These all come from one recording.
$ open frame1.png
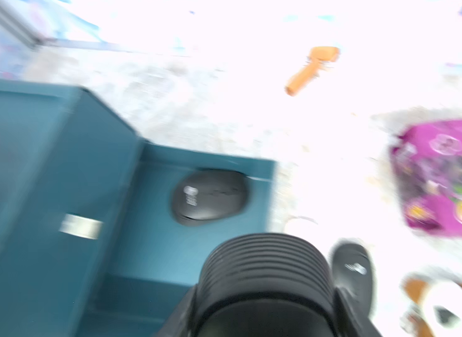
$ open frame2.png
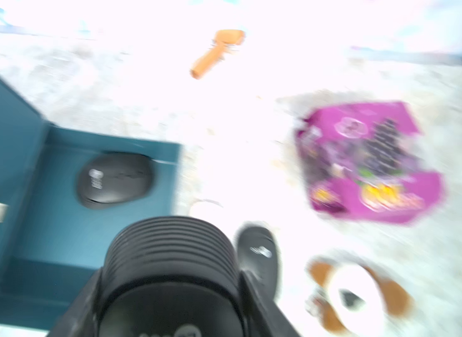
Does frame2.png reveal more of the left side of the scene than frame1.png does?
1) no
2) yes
1)
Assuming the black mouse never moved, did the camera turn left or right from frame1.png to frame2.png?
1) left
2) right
2)
